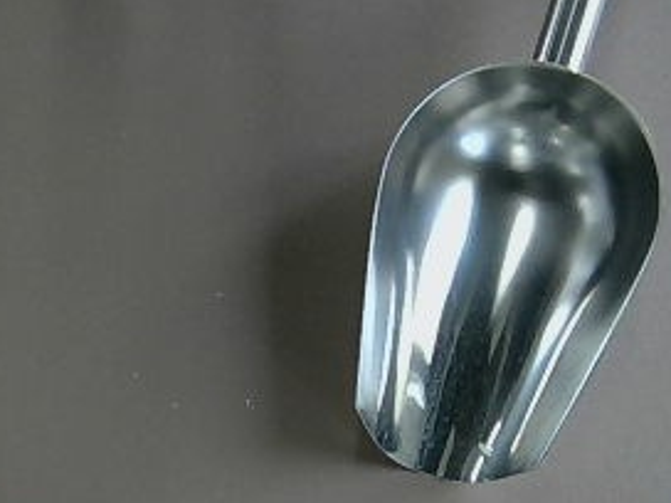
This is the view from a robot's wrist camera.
How far does the spot at pixel (223, 457) sit from the spot at pixel (215, 494), in inches? Tell me briefly.

Just about 0.5 in.

Find the depth of the spot at pixel (223, 457). Use inches. Tell me briefly.

Depth: 16.3 in.

depth of the spot at pixel (215, 494)
Use inches. Tell me briefly.

Estimated at 16.1 in.

